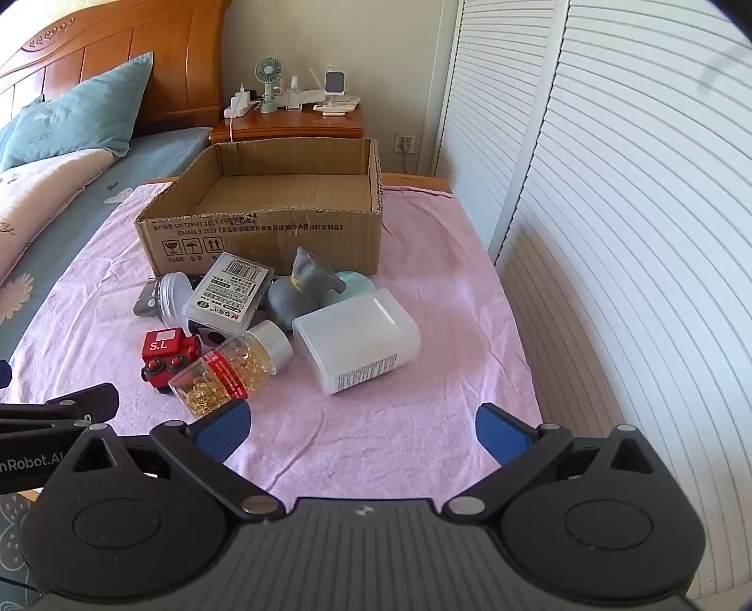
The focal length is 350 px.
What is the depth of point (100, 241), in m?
0.396
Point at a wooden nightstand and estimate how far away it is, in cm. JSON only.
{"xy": [283, 124], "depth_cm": 92.2}
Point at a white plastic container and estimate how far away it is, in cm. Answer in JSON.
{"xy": [353, 340], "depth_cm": 25.6}
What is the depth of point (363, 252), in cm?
33.2
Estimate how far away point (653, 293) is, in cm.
31.4
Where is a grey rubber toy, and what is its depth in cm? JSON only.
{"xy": [293, 295], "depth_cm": 28.4}
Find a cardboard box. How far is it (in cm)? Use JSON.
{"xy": [257, 200], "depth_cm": 44.4}
